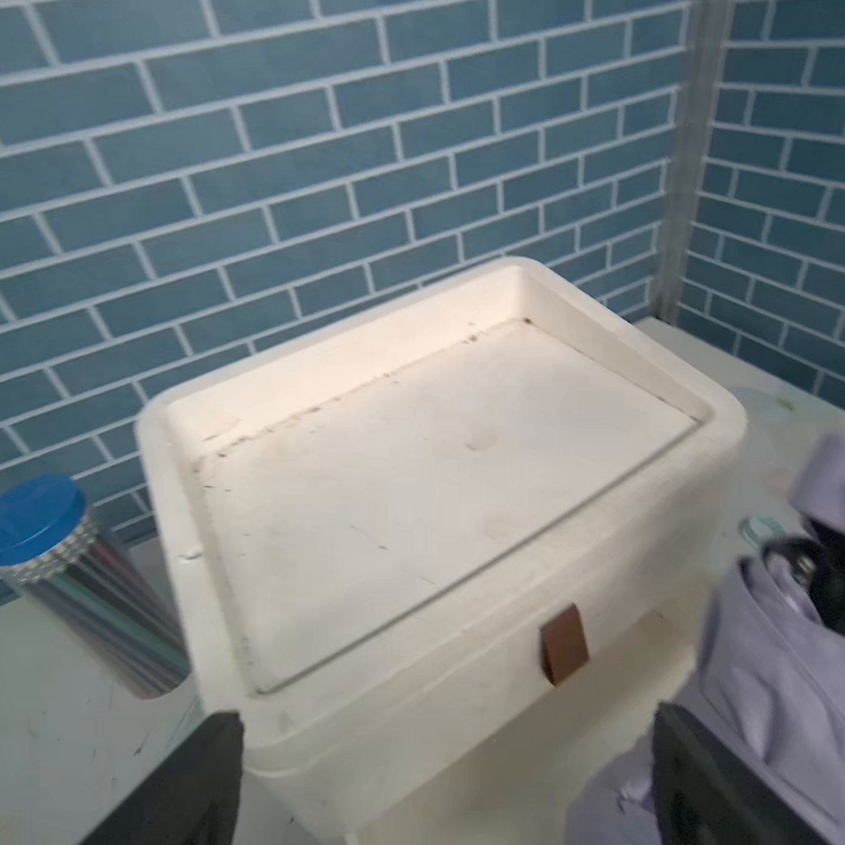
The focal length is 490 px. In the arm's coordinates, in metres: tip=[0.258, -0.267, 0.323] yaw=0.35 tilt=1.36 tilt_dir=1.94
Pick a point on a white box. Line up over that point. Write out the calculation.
White box: pixel (457, 466)
Where the gripper would land: (466, 833)
Offset right in the image ≈ 0.000 m
Offset up in the image ≈ 0.145 m
Image right, in the arm's axes = (cos(yaw), sin(yaw)) = (cos(0.35), sin(0.35)) = (0.939, 0.343)
Image up, in the arm's axes = (-sin(yaw), cos(yaw)) = (-0.343, 0.939)
Move = offset right × image right + offset up × image up = 0.000 × (0.939, 0.343) + 0.145 × (-0.343, 0.939) = (-0.050, 0.136) m
Goal = tip + move = (0.258, -0.267) + (-0.050, 0.136) = (0.208, -0.131) m
Length of the move = √((-0.050)² + 0.136²) = 0.145 m
Lined up to begin with (within 0.02 m)? 0.145 ≥ 0.02, so no
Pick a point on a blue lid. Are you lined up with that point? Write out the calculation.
Blue lid: pixel (31, 519)
Where the gripper would land: (466, 833)
Offset right in the image ≈ -0.290 m
Offset up in the image ≈ 0.183 m
Image right, in the arm's axes = (cos(yaw), sin(yaw)) = (cos(0.35), sin(0.35)) = (0.939, 0.343)
Image up, in the arm's axes = (-sin(yaw), cos(yaw)) = (-0.343, 0.939)
Move = offset right × image right + offset up × image up = -0.290 × (0.939, 0.343) + 0.183 × (-0.343, 0.939) = (-0.335, 0.072) m
Goal = tip + move = (0.258, -0.267) + (-0.335, 0.072) = (-0.077, -0.195) m
Length of the move = √((-0.335)² + 0.072²) = 0.343 m
Lined up (within 0.02 m)? 0.343 ≥ 0.02, so no
